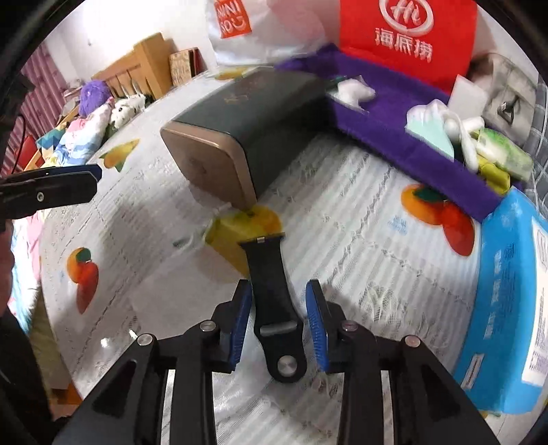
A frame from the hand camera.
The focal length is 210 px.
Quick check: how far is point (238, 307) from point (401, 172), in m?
roughly 0.172 m
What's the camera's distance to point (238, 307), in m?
roughly 0.091 m
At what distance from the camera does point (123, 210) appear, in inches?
roughly 6.7 in
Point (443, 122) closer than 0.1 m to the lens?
no
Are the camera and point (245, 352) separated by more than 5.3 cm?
yes
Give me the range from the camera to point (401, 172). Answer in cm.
roughly 16.2 cm
